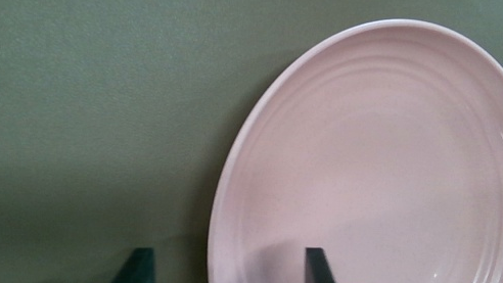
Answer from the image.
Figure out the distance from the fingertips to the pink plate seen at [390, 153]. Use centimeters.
10.1 cm
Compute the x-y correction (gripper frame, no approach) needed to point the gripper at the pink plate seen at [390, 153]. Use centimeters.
8.1 cm right and 3.9 cm up
